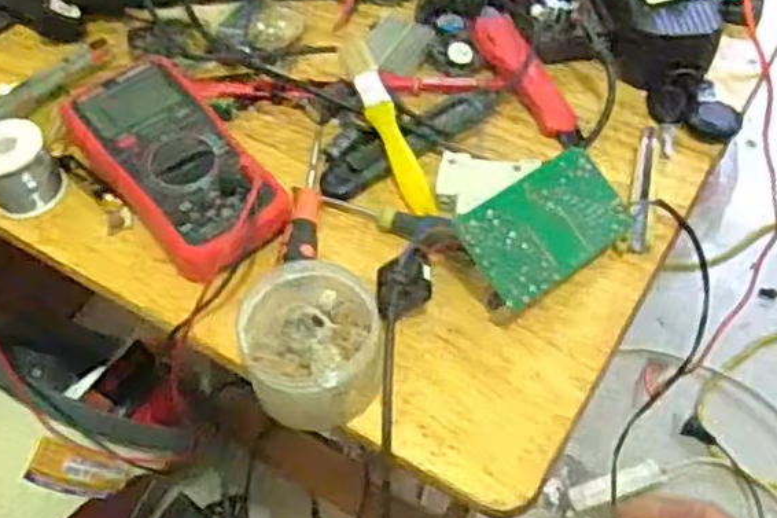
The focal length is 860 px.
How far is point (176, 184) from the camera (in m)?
0.599
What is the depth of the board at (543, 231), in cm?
58.3
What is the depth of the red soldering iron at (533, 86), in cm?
69.0
